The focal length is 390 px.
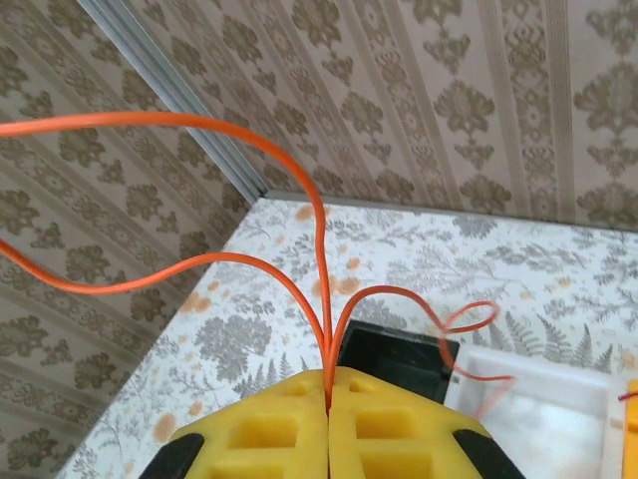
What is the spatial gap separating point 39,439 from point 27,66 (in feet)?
1.91

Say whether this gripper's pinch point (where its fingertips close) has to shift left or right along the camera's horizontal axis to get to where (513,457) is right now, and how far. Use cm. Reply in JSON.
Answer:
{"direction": "right", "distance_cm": 17.0}

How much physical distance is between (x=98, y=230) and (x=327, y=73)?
1.504 feet

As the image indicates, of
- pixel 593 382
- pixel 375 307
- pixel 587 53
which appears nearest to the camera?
pixel 593 382

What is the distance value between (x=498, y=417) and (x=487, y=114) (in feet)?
1.01

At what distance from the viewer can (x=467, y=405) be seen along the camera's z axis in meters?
0.35

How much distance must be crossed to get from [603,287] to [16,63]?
2.587 feet

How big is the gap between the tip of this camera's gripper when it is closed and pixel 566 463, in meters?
0.34

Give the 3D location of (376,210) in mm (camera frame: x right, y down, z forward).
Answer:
(87, -47, 627)

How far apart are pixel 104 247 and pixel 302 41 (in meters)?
0.47

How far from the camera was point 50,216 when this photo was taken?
23.45 inches

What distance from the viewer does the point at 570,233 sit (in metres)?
0.45

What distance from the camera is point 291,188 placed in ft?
2.64

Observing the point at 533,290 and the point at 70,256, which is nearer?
the point at 533,290

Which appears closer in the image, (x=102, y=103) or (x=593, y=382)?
(x=593, y=382)

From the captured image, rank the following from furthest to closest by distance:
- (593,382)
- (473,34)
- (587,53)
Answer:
(473,34) → (587,53) → (593,382)

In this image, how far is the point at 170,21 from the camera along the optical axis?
572 millimetres

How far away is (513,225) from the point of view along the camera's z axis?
0.49 metres

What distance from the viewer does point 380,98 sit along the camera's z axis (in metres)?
0.48

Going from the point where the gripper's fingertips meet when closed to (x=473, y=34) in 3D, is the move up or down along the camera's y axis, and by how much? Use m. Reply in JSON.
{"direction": "up", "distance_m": 0.226}

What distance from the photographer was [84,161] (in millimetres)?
619

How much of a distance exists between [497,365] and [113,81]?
682mm

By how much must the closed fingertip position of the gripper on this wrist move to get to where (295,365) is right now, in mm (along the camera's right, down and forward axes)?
(-36, 132, 422)

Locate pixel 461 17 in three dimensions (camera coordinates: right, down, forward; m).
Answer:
(0.127, -0.202, 0.352)

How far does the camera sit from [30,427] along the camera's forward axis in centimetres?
62.2

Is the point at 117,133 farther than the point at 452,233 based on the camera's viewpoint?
Yes

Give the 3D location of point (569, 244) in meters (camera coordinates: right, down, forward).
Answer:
(0.284, 0.007, 0.443)
